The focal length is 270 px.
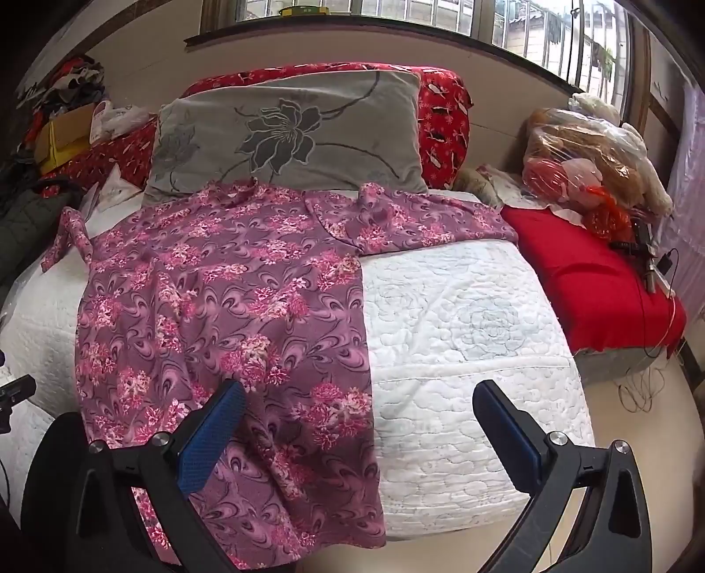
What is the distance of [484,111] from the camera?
70.6 centimetres

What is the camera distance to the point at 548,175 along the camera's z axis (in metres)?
0.562

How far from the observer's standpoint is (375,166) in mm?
494

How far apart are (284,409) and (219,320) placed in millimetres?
113

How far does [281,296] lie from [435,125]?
22.03 inches

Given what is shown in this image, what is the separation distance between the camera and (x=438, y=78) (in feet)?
1.515

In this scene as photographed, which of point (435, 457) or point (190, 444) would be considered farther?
point (435, 457)

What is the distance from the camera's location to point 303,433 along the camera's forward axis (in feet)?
0.646

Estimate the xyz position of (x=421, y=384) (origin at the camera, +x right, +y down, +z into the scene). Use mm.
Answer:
(58, 76, 229)

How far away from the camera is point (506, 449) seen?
0.241ft

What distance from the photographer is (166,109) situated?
419 millimetres

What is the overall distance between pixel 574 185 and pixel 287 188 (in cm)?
74.4

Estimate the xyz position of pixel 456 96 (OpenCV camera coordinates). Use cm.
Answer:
(24.5, -50.0, 49.1)

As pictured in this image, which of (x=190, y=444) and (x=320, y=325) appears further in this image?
(x=320, y=325)

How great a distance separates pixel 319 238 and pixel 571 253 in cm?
54.5

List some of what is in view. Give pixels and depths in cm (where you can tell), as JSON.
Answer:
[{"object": "red cushion", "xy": [591, 273]}, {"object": "grey flowered pillow", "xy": [291, 128], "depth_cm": 45.1}, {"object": "white quilted mattress", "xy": [463, 335], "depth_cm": 26.7}]

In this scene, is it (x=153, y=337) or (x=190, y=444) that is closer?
(x=190, y=444)

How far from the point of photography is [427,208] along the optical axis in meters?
0.449
